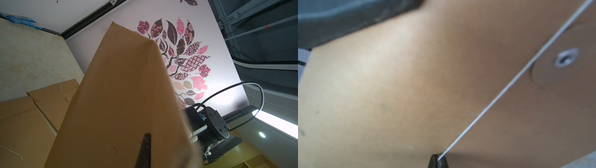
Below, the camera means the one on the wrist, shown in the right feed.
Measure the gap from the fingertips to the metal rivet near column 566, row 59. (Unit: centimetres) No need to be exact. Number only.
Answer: 10
